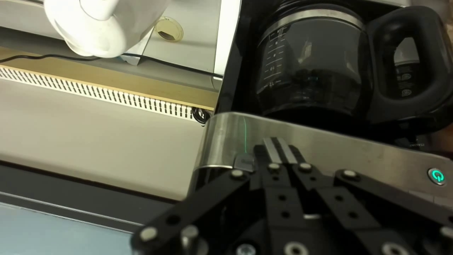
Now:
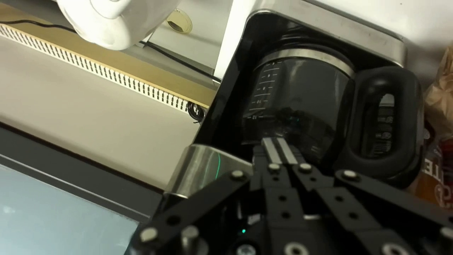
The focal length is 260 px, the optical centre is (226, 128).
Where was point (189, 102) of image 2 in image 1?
[193, 107]
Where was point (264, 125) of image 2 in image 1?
[281, 92]
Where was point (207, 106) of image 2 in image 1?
[212, 108]
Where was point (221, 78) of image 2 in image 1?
[222, 73]
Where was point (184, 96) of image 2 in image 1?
[187, 103]
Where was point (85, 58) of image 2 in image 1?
[82, 82]
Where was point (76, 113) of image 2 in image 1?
[80, 139]
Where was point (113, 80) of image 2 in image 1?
[113, 100]
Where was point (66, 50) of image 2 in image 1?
[61, 78]
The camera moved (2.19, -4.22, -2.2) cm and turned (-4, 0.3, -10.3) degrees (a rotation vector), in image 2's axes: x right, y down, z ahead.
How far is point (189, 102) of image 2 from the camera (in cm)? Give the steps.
Match in image 1: (193, 107)
Lens distortion: small
Corrected for the turn = (193, 107) rotated by (4, -0.3, 10.3) degrees = (197, 83)
Shift in y = 83 − 102 = -19 px
Pixels from centre = 83 − 128 = -45 px
Depth = (focal length × move down − pixels from centre × move ahead) / shift = (260 × (-4.22) − (-45) × (-2.2)) / (-19) = (-1097.2 − 99) / (-19) = -1196.2 / (-19) = 63.0 cm
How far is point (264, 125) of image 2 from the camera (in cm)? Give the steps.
Match in image 1: (281, 92)
Lens distortion: small
Corrected for the turn = (281, 92) rotated by (4, -0.3, 10.3) degrees = (287, 84)
Shift in y = 84 − 125 = -41 px
Pixels from centre = 84 − 128 = -44 px
Depth = (focal length × move down − pixels from centre × move ahead) / shift = (260 × (-4.22) − (-44) × (-2.2)) / (-41) = (-1097.2 − 96.8) / (-41) = -1194 / (-41) = 29.1 cm
